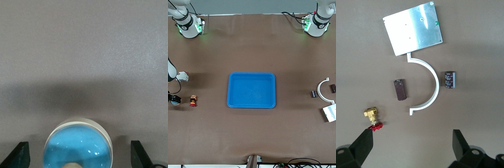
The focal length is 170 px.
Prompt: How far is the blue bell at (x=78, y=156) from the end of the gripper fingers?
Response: 33 mm

